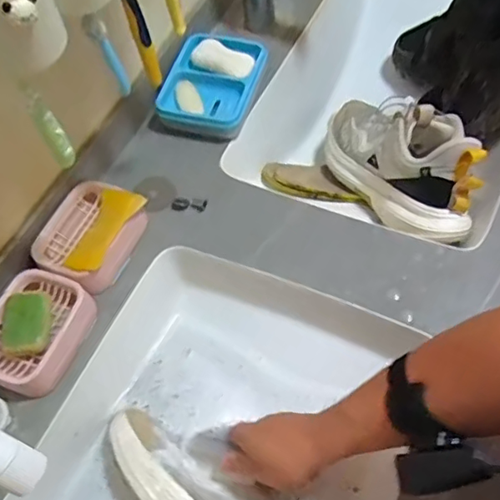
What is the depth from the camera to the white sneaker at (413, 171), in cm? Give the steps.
Opposite edges: (322, 145), (480, 186)
Actual span parallel to the image plane ≈ 21.2 cm
Span in pixels = √((480 - 322)² + (186 - 145)²) = 163 px
Focal length ≈ 540 px
Depth = focal length · actual span / span in pixels = 540 · 21.2 / 163 = 70.2 cm
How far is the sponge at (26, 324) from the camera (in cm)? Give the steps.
Opposite edges: (26, 291), (26, 358)
Actual span parallel to the image plane ≈ 7.0 cm
Span in pixels = 358 - 291 = 67 px
Depth = focal length · actual span / span in pixels = 540 · 7.0 / 67 = 56.4 cm
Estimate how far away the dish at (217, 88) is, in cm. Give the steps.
Opposite edges: (232, 35), (192, 134)
Actual span parallel to the image plane ≈ 14.1 cm
Span in pixels = √((232 - 192)² + (134 - 35)²) = 107 px
Depth = focal length · actual span / span in pixels = 540 · 14.1 / 107 = 71.2 cm
